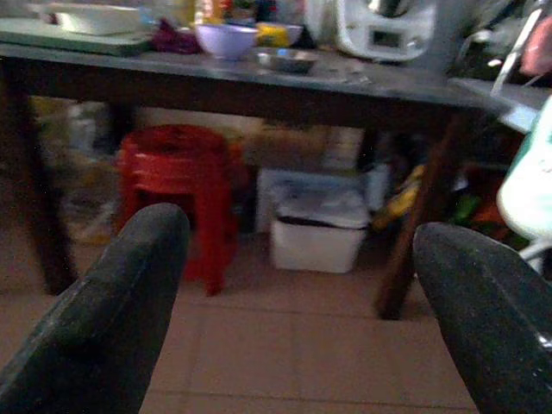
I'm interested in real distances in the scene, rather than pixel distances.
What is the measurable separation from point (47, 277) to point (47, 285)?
0.039 metres

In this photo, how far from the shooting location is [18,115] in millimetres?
785

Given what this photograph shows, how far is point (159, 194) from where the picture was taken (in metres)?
1.040

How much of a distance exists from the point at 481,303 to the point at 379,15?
1182 millimetres

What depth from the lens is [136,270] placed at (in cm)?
6.8

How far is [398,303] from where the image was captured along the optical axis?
1.076 m

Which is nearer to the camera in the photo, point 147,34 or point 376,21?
point 147,34

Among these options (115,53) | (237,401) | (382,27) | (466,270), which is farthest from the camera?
(382,27)

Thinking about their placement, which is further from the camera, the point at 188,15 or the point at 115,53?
the point at 188,15

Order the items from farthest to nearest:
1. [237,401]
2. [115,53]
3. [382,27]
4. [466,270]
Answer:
[382,27] → [237,401] → [115,53] → [466,270]

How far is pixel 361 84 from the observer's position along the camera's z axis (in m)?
0.714

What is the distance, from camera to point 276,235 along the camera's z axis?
1.199 metres

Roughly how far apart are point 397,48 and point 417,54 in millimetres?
61

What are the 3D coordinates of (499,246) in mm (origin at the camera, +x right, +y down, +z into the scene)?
(50, 9, 79)

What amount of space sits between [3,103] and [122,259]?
0.932 metres

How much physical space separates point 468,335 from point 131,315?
6.9cm

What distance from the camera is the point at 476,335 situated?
0.233 ft

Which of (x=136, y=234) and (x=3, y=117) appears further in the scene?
(x=3, y=117)

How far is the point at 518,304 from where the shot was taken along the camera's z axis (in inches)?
2.46

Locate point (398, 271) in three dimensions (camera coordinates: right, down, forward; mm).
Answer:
(343, 191, 1006)

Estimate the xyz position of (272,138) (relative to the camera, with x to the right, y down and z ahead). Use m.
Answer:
(-0.026, -0.239, 1.259)

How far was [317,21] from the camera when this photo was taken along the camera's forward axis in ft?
3.962

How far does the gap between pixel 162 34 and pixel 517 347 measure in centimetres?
94.0
